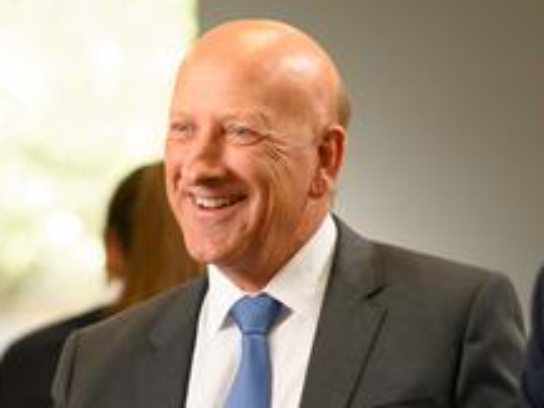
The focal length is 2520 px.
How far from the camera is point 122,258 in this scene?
4891 mm

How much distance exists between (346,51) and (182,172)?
1790mm

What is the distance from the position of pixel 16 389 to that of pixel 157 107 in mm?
3254

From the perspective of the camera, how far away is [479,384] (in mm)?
3445

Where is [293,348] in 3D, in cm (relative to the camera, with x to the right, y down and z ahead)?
(3, 20, 354)

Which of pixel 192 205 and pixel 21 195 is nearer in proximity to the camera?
pixel 192 205

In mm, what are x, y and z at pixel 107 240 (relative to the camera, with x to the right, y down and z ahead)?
(-325, 72, 4961)

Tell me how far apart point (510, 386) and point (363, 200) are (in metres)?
1.96

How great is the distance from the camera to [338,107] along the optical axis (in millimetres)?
3785

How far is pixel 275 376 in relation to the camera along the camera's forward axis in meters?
3.52

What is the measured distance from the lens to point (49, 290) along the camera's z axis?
8.43 m

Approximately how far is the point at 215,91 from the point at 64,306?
478 cm

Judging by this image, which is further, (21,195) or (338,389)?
(21,195)

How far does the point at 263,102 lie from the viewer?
3667 millimetres

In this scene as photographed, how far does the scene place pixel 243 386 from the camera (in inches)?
136

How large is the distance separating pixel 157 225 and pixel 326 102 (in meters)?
0.93

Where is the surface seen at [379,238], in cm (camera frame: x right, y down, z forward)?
(23, 7, 538)

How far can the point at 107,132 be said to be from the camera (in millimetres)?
8314

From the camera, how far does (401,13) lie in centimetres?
534

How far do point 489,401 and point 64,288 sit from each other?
5.09 metres
